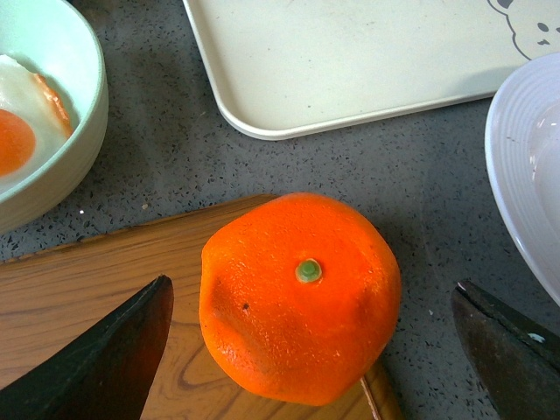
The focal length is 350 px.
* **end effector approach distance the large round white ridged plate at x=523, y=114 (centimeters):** 12.5
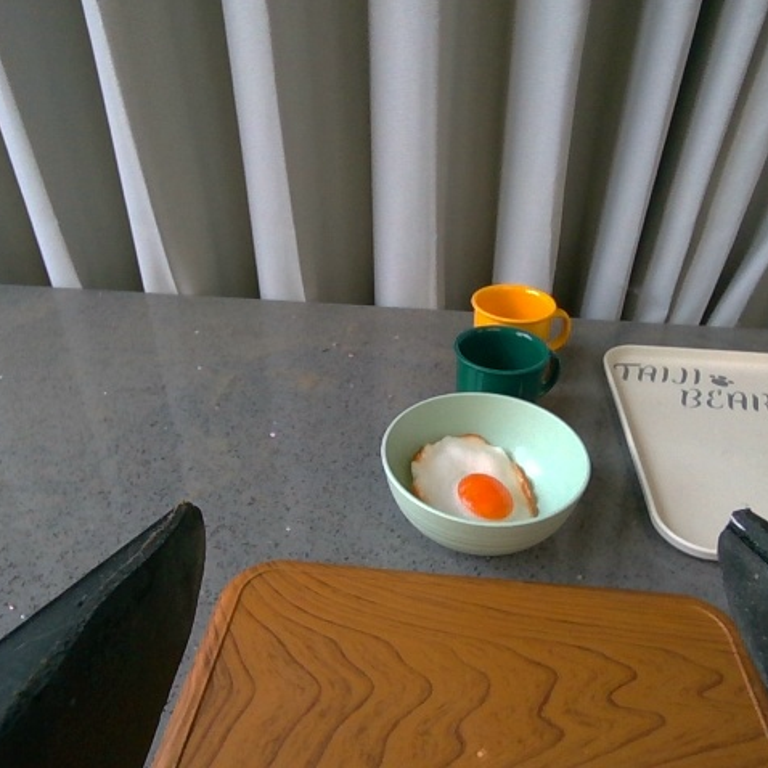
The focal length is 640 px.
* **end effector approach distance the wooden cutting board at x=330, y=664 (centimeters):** 13.1
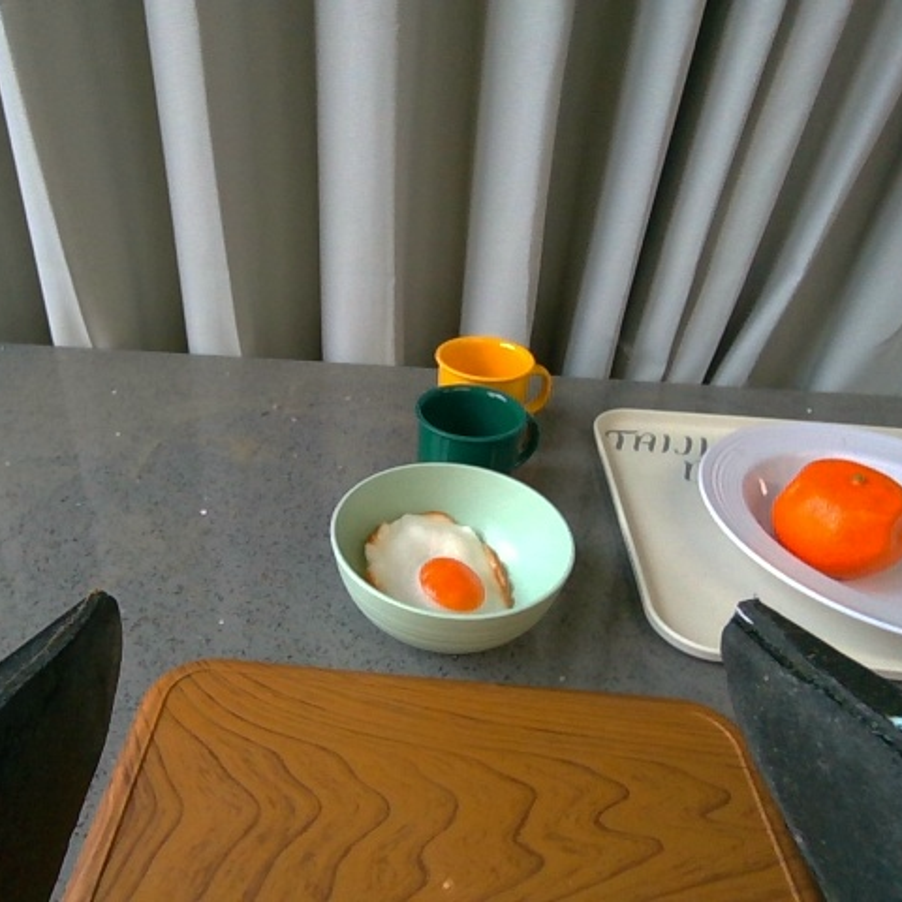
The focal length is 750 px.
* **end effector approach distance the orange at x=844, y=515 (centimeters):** 27.1
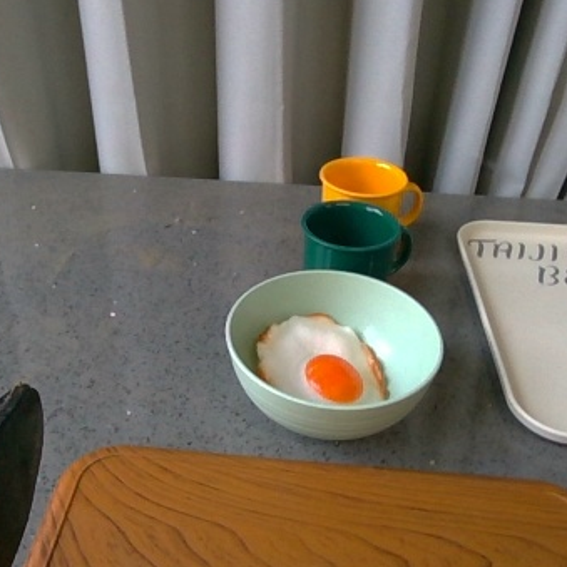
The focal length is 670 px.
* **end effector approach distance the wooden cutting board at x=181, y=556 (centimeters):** 13.0
